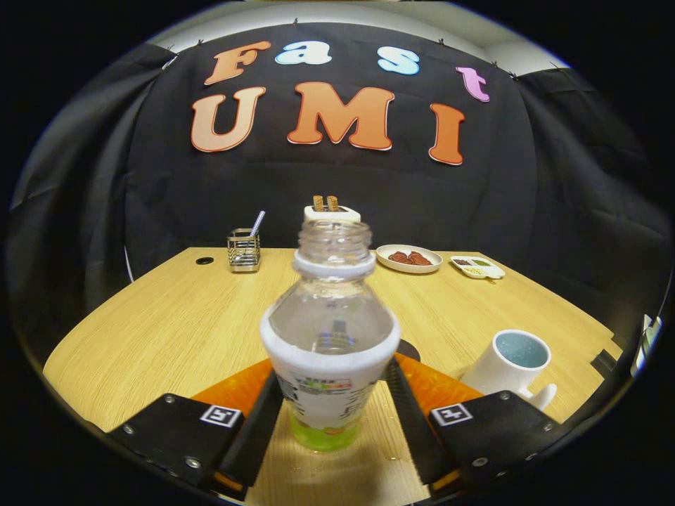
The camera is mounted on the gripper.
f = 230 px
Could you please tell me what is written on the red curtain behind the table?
The curtain is black; it reads "Fast UMI".
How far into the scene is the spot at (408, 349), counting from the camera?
~11.3 inches
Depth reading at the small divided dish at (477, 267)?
~24.2 inches
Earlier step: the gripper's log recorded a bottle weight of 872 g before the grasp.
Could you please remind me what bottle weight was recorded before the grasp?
872 g.
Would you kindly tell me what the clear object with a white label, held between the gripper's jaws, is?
It is a plastic bottle without a cap.
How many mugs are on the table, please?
One mug.
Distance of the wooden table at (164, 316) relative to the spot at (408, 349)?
~16.5 inches
